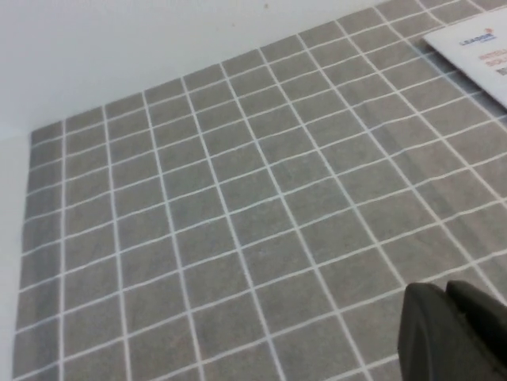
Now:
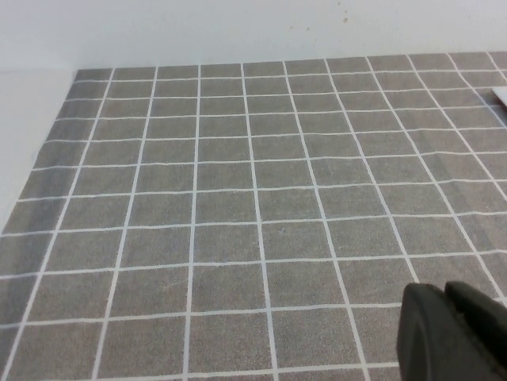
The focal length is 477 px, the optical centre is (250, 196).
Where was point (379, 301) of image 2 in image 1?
[362, 297]
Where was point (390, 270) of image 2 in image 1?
[366, 262]
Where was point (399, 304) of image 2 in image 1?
[382, 296]
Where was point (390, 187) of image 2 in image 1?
[348, 175]
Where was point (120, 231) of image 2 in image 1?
[118, 296]
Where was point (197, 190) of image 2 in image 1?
[175, 231]
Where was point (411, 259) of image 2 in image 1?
[383, 246]
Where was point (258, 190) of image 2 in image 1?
[230, 215]
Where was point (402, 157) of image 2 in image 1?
[352, 138]
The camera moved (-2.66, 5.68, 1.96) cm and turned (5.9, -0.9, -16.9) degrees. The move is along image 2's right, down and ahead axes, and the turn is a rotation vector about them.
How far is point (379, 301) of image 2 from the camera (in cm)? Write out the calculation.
Same point in image 1: (362, 297)
Lens distortion: small
Corrected for the turn = (362, 297) rotated by (-5.9, 0.9, 16.9) degrees = (331, 380)
Shift in y = 380 - 301 = 79 px
Pixels from centre = 380 - 196 = 184 px
Depth = (focal length × move down - pixels from centre × move ahead) / shift = (477 × 5.68 - 184 × 1.96) / 79 = (2709.36 - 360.64) / 79 = 2348.72 / 79 = 29.7 cm
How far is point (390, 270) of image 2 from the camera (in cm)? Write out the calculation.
Same point in image 1: (366, 262)
Lens distortion: small
Corrected for the turn = (366, 262) rotated by (-5.9, 0.9, 16.9) degrees = (344, 346)
Shift in y = 346 - 270 = 76 px
Pixels from centre = 346 - 196 = 150 px
Depth = (focal length × move down - pixels from centre × move ahead) / shift = (477 × 5.68 - 150 × 1.96) / 76 = (2709.36 - 294) / 76 = 2415.36 / 76 = 31.8 cm
